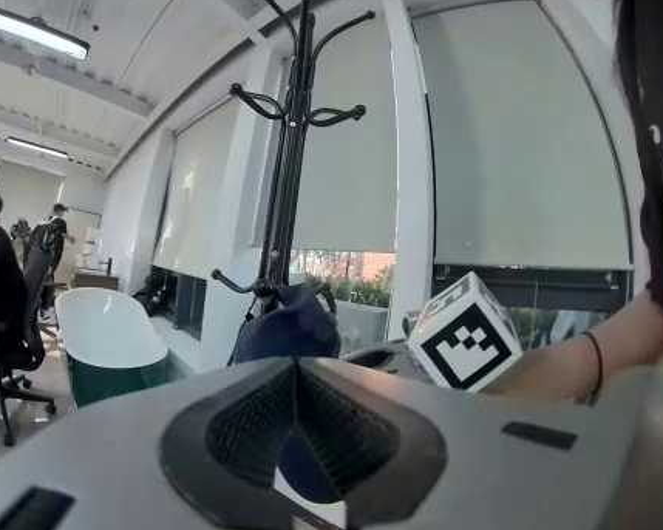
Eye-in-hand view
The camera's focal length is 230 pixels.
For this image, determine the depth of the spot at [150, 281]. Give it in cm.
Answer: 200.1 centimetres
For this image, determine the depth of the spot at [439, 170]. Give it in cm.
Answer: 88.8 centimetres
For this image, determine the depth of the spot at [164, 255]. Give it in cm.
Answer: 204.0 centimetres
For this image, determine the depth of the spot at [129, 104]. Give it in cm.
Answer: 177.8 centimetres
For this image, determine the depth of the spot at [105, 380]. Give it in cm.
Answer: 78.0 centimetres
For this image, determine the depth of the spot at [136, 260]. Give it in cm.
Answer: 201.6 centimetres
